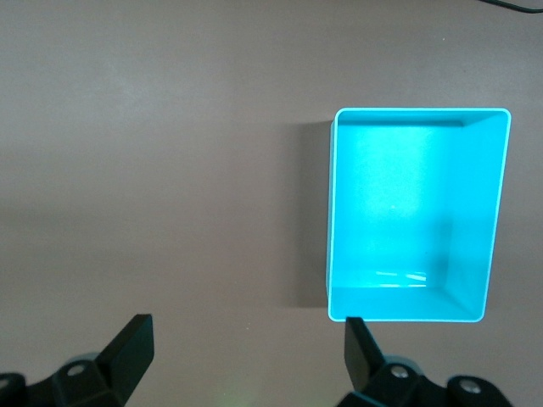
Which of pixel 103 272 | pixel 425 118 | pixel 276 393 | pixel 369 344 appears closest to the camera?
pixel 369 344

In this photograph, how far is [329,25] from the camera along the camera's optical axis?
51.6 centimetres

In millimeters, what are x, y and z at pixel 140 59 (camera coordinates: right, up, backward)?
(-217, 237, -532)

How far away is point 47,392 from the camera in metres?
0.10

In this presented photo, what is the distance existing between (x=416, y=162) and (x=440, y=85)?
129 mm

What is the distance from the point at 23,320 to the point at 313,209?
1.960 feet

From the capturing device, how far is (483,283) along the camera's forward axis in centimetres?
48.5

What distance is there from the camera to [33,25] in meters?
0.53

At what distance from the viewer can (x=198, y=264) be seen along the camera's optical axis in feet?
1.97

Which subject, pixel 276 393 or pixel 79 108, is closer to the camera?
pixel 79 108

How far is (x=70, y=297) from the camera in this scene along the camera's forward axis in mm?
618

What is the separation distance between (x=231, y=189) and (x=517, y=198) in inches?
19.55

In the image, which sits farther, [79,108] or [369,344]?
[79,108]

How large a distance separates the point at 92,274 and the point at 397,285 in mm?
563

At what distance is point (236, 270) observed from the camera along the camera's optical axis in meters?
0.60

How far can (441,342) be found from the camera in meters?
0.62

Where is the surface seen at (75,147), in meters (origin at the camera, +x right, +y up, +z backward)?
(-0.343, 0.098, -0.562)

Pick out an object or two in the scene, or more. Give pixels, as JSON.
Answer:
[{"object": "bin", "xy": [407, 119]}]
